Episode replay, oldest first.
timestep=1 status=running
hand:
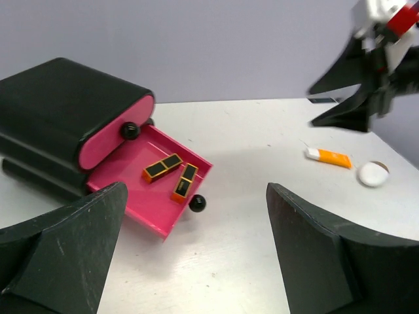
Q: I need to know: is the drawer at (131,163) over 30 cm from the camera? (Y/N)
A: Y
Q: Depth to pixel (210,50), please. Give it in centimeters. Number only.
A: 68.3
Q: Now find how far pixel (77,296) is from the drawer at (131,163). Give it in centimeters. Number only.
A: 34.0
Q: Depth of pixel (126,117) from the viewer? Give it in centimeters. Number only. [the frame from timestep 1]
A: 37.9
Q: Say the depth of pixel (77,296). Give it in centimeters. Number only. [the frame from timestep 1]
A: 9.5
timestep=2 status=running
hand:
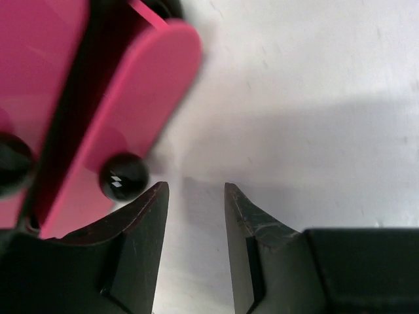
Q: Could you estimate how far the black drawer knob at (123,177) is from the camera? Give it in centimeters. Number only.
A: 14.0
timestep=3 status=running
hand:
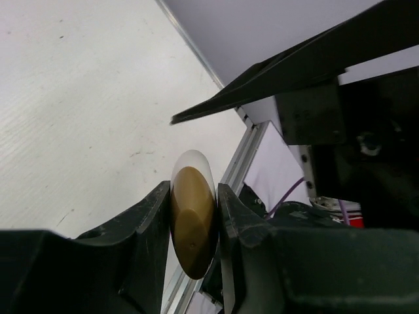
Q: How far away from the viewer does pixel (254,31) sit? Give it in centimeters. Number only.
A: 46.2
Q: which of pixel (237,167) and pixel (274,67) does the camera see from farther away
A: pixel (237,167)
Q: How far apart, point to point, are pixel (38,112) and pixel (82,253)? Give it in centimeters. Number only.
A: 28.7
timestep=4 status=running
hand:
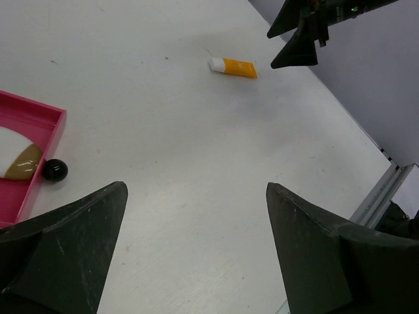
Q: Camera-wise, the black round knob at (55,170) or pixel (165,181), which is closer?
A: black round knob at (55,170)
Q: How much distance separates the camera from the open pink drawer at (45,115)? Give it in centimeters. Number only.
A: 36.3
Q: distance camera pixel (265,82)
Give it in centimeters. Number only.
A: 61.2
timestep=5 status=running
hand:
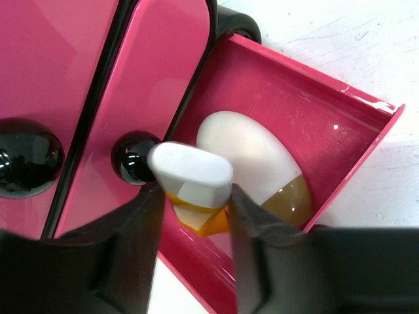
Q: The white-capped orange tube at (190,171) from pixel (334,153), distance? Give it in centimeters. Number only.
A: 10.0
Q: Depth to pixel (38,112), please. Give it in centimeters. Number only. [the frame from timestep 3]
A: 26.4
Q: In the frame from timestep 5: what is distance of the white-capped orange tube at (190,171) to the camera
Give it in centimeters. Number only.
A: 11.5
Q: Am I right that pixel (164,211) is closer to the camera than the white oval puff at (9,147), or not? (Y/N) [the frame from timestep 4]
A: N
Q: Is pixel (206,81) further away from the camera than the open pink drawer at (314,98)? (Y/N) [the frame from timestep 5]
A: Y
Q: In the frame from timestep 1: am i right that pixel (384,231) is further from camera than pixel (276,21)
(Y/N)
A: N
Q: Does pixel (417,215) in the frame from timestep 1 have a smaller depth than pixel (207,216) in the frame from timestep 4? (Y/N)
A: N
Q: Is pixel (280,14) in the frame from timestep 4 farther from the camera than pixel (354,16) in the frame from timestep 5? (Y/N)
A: Y
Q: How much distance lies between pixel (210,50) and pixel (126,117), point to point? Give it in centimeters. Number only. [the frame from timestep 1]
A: 40.3
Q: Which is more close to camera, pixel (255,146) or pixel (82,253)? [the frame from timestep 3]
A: pixel (82,253)
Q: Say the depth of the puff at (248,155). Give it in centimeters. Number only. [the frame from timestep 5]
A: 16.7
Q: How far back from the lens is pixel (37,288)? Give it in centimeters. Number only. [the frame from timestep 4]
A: 7.3
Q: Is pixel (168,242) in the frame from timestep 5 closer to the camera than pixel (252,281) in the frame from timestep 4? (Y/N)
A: Y
